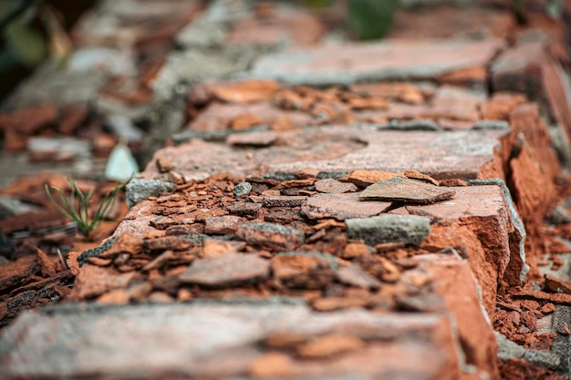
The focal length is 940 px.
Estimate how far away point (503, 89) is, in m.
0.82
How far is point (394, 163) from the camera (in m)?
0.66
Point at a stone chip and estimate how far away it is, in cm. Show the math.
Pixel: (406, 191)
Edges: (363, 190), (455, 193)
Apparent span = sqrt((455 - 363)**2 + (193 - 190)**2) = 92 px
Physical span ~ 5.9 cm
Distance = focal length * physical span / apparent span = 940 * 5.9 / 92 = 60.3 cm
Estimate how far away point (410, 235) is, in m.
0.55
